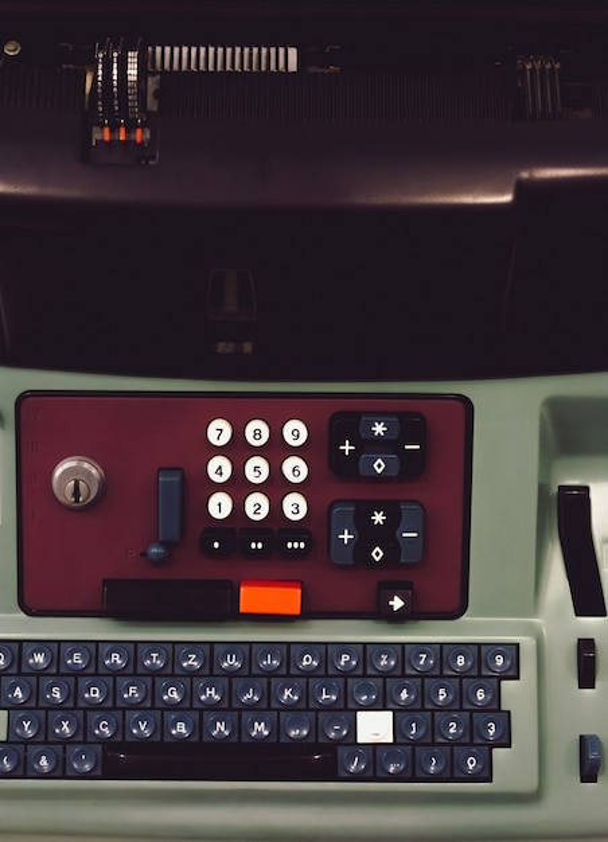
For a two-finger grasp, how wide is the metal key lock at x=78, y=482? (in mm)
About 26 millimeters.
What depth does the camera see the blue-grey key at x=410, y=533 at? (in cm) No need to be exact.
About 81 centimeters.
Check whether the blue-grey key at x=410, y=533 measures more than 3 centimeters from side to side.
No.
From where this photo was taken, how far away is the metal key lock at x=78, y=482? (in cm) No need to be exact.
About 80 centimeters.
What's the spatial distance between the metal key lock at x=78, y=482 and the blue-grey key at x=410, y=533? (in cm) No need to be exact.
About 17 centimeters.
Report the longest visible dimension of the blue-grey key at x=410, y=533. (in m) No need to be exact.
About 0.03 meters.
